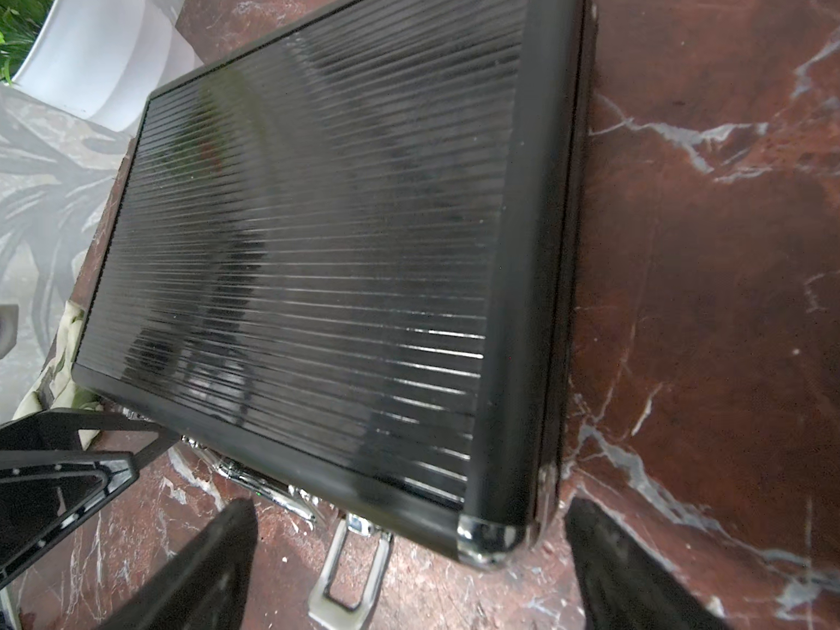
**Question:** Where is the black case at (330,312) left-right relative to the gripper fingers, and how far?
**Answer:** 0.029m left, roughly.

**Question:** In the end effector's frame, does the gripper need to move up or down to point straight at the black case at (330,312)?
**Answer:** Go up.

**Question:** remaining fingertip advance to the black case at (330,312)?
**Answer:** 0.057m more.

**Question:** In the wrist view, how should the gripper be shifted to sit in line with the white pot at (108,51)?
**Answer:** Go 0.237m left and 0.125m up.

